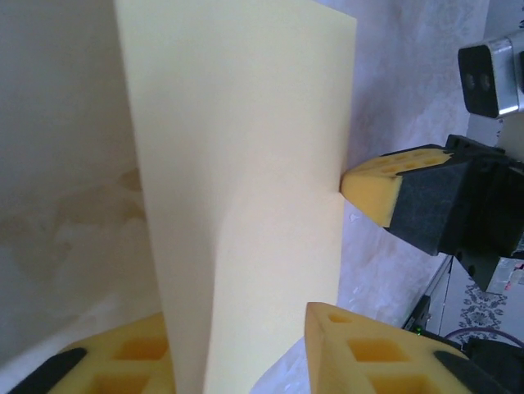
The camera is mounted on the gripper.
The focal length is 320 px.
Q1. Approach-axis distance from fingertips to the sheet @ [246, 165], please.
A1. Projected onto the approach axis, the distance from the fingertips to the sheet @ [246, 165] comes to 6.4 centimeters.

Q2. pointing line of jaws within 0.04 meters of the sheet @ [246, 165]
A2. Yes.

